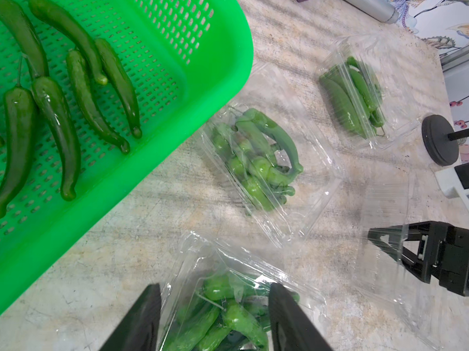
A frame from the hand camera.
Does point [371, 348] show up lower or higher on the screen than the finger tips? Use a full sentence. In the 2D image, point [371, 348] appears lower than the finger tips.
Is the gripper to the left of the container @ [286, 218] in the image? yes
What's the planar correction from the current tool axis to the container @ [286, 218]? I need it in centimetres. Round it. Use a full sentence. The sideways and vertical offset from the gripper's axis to the container @ [286, 218] is 10 centimetres right and 10 centimetres down.
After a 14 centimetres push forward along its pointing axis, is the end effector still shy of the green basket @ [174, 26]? yes
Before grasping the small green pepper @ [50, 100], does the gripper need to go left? yes
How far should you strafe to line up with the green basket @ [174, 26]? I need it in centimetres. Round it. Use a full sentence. Lining my fingers up with the green basket @ [174, 26] takes a sideways move of 5 centimetres left.
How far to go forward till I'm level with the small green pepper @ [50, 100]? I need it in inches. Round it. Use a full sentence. Counting only the direction the gripper points, the small green pepper @ [50, 100] is ahead of the jaw tips by 5 inches.
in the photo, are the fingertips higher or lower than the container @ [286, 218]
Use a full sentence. The fingertips are lower in the photo.
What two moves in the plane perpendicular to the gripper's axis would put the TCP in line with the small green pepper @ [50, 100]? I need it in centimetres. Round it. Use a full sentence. The alignment correction needed for the small green pepper @ [50, 100] in the gripper's own frame is 14 centimetres left and 5 centimetres up.
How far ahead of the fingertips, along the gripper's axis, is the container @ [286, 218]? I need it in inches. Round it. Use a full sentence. Measured along the approach axis, the fingertips are short of the container @ [286, 218] by 7 inches.
